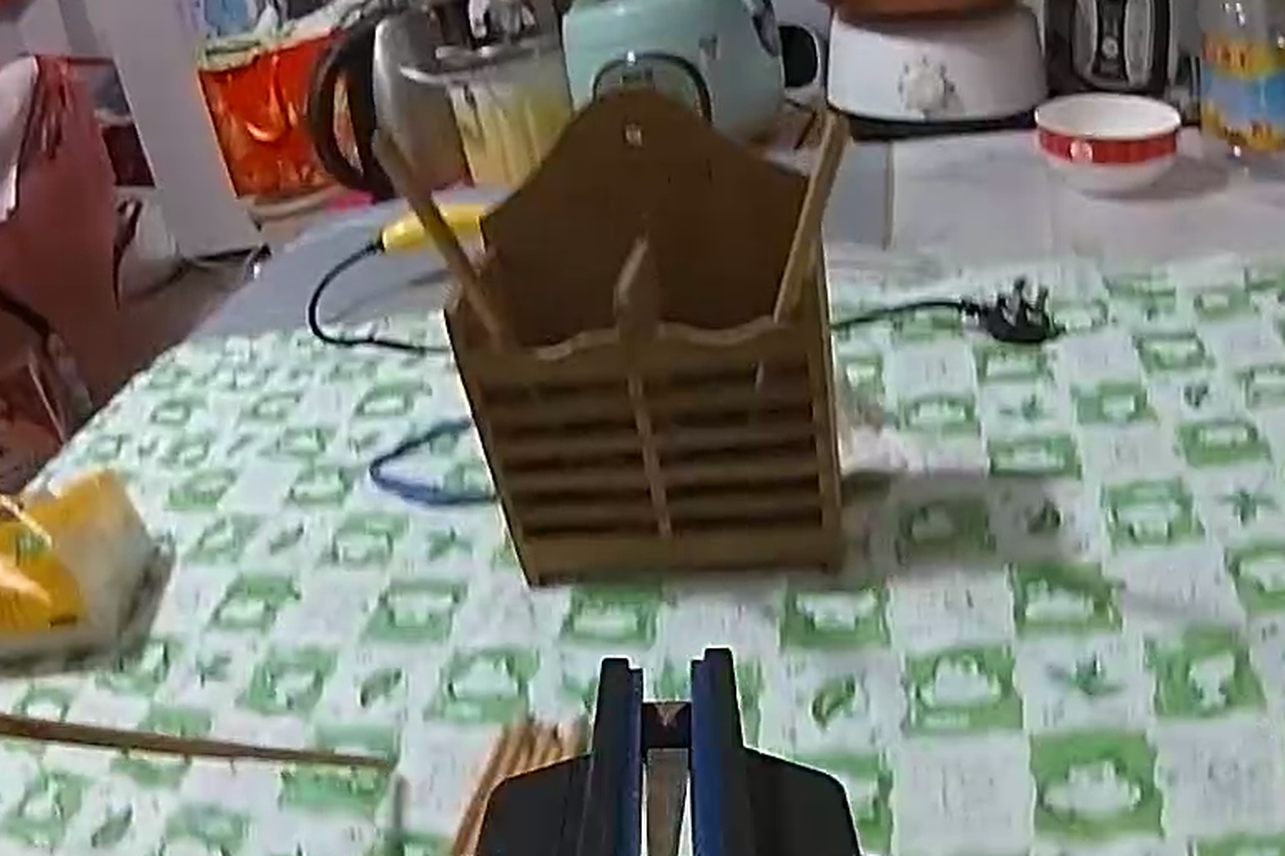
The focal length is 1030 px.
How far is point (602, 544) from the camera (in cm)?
43.8
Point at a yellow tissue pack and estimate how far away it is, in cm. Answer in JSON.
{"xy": [44, 569], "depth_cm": 43.2}
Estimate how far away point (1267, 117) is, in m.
0.70
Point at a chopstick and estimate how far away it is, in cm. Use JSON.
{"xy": [301, 757], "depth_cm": 38.0}
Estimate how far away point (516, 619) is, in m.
0.43
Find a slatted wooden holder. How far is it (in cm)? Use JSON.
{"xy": [644, 329], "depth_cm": 38.5}
